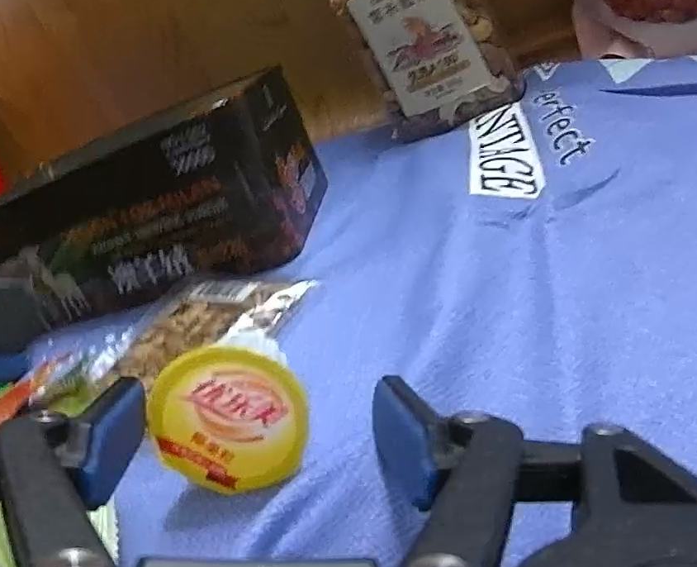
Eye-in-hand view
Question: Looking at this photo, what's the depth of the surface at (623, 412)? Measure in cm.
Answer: The surface at (623, 412) has a depth from the camera of 14.5 centimeters.

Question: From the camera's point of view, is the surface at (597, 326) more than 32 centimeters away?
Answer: no

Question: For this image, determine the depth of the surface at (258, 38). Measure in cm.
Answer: From the look of it, the surface at (258, 38) is 43.9 centimeters from the camera.

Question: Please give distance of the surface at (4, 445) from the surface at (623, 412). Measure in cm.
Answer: The straight-line distance between the surface at (4, 445) and the surface at (623, 412) is 13.9 centimeters.

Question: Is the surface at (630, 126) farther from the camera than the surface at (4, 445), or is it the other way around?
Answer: Of the surface at (630, 126) and the surface at (4, 445), the camera is farther from the surface at (630, 126).

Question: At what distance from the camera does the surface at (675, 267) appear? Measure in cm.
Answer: The distance between the lens and the surface at (675, 267) is 18.1 centimeters.

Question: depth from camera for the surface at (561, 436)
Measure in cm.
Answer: The surface at (561, 436) is at a depth of 14.7 centimeters.

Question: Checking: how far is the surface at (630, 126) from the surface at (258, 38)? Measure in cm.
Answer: Straight-line distance, the surface at (630, 126) to the surface at (258, 38): 28.8 centimeters.

